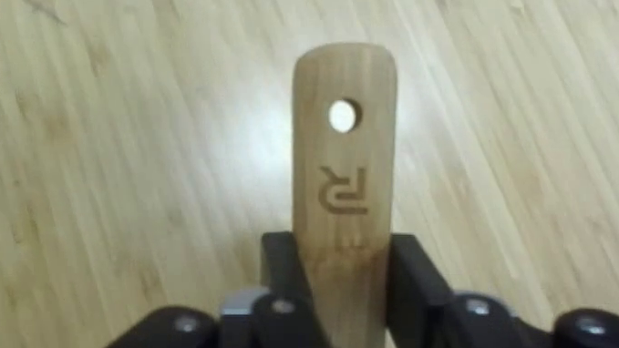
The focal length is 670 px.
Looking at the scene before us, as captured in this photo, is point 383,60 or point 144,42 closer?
point 383,60

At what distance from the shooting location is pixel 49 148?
9.86 inches

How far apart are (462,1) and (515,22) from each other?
0.90 inches

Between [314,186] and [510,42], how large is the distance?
0.157 m

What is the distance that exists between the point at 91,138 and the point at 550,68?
0.605 feet

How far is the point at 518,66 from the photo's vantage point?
11.12 inches

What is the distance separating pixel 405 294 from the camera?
0.155 meters

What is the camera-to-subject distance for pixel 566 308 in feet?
0.854

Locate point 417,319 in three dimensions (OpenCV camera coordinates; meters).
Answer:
(0.023, 0.031, 0.146)

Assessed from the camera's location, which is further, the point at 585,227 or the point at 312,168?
the point at 585,227

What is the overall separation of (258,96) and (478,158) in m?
0.089

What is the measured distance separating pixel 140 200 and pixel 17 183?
48 millimetres

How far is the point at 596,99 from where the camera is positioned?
283mm

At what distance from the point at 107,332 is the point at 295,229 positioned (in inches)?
4.31

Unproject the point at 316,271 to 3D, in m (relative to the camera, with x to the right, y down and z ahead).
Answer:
(0.002, 0.024, 0.165)

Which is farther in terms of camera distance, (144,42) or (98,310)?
(144,42)

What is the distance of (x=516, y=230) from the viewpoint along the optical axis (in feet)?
0.871

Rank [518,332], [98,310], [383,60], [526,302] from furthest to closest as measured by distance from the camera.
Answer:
[526,302] > [98,310] > [383,60] > [518,332]

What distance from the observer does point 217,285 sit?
246 mm

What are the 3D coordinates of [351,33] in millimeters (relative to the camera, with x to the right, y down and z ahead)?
(16, -57, 278)

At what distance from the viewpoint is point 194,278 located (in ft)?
0.805

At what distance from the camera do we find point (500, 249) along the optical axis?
0.863ft

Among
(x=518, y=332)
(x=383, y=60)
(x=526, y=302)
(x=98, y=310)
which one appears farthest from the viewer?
(x=526, y=302)
